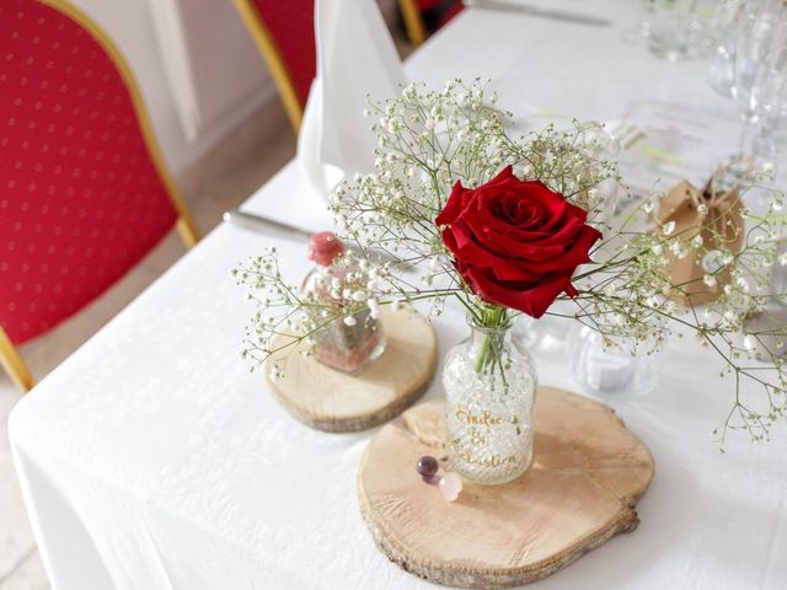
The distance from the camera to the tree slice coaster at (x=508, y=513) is forty-two inches.
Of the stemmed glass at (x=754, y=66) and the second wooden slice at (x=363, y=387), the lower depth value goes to the second wooden slice.
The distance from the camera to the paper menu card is fifty-eight inches.
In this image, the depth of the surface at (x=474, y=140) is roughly thirty-eight inches.
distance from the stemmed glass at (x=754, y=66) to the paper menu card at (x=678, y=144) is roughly four inches
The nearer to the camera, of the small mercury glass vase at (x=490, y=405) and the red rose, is the red rose.
